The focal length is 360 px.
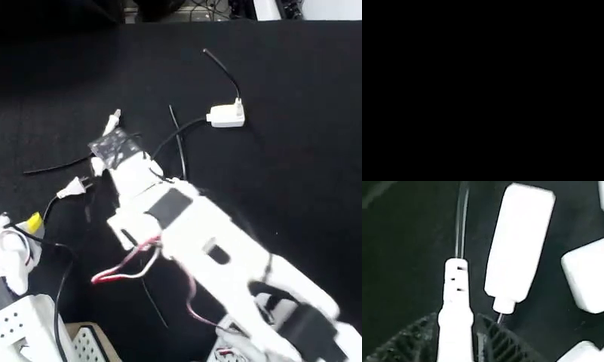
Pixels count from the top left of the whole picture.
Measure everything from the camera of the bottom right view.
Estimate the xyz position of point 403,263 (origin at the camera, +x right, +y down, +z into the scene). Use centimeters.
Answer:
(-4.2, -0.4, 18.7)

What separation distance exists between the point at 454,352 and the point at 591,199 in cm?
10.5

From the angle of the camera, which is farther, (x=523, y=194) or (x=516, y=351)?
(x=523, y=194)

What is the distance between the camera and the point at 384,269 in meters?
0.189

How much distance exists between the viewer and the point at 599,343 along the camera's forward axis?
0.184 m

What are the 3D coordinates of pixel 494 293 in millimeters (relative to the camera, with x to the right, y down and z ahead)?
(5, 10, 163)

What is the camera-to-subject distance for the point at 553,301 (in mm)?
184

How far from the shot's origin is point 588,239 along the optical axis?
17.9 cm

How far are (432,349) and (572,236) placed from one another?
9.5cm

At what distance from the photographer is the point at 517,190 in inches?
6.11

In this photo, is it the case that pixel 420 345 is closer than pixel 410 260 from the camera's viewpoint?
Yes

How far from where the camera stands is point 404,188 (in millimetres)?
182

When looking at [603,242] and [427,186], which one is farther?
[427,186]

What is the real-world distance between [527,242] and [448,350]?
62mm

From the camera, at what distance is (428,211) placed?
183 millimetres

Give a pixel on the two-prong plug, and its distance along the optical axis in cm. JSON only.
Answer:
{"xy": [455, 323], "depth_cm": 12.7}

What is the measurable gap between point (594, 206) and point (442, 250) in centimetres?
7.9

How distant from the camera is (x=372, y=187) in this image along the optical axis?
18.4cm
